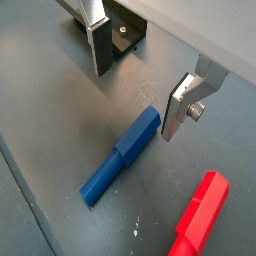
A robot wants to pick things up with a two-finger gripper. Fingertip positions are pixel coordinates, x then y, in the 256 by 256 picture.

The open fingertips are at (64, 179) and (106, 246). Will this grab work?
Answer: No

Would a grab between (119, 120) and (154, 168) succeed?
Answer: Yes

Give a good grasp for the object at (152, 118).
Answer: [[110, 141], [138, 175]]

